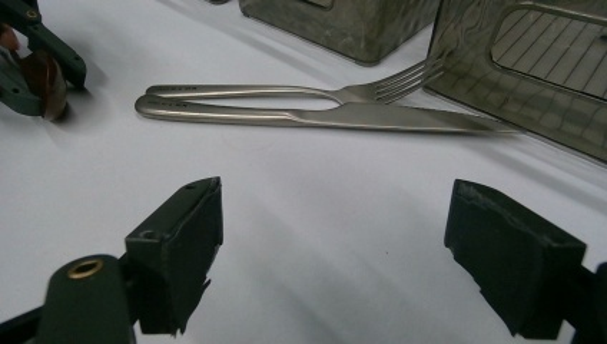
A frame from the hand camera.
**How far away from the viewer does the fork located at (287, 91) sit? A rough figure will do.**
Close to 20 cm.

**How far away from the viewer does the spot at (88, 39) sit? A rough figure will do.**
Close to 28 cm.

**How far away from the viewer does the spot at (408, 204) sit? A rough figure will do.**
Close to 14 cm.

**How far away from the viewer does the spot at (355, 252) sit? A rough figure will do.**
Close to 13 cm.

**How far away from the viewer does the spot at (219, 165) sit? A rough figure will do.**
Close to 17 cm.

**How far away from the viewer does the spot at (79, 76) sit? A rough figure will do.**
Close to 21 cm.

